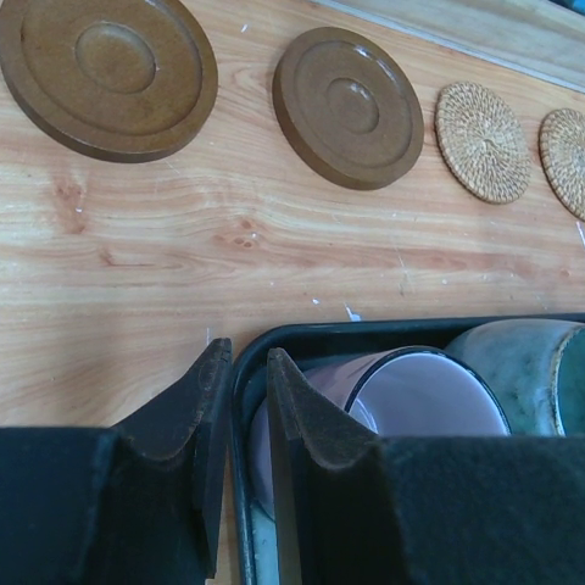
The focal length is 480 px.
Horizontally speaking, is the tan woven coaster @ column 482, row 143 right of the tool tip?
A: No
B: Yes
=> B
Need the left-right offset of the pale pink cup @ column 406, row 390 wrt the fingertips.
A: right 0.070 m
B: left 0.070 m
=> A
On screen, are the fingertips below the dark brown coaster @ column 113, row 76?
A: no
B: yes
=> B
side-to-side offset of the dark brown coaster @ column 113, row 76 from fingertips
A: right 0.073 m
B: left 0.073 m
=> B
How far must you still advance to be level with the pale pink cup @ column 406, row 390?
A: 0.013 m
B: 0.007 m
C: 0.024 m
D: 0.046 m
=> C
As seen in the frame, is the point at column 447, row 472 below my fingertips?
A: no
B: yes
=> B
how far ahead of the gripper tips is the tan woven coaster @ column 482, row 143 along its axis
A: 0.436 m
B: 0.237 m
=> B
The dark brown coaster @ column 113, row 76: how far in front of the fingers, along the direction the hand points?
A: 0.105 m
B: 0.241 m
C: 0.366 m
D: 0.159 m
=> D
